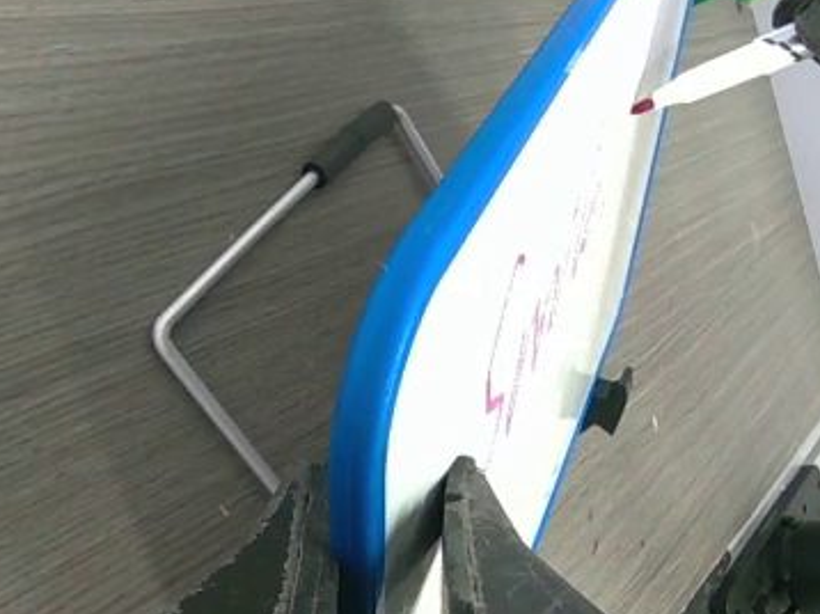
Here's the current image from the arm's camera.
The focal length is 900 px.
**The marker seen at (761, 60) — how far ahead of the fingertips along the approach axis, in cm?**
13.3 centimetres

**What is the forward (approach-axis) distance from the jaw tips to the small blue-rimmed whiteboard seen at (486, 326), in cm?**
1.3 centimetres

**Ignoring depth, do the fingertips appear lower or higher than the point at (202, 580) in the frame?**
Higher

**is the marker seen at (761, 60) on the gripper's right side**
Yes

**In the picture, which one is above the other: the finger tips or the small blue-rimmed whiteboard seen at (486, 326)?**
The small blue-rimmed whiteboard seen at (486, 326)

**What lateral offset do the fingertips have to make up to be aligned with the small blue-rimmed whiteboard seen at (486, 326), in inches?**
Right: 0.6 inches

